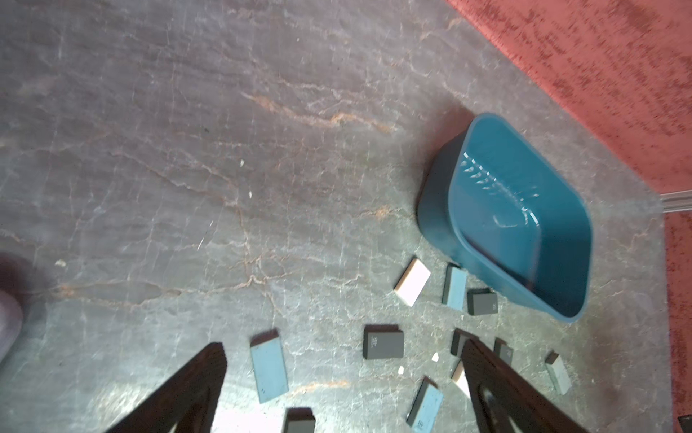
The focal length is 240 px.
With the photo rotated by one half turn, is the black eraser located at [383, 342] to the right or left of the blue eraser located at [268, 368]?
Left.
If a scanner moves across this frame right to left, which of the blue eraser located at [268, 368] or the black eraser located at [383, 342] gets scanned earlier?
The black eraser.
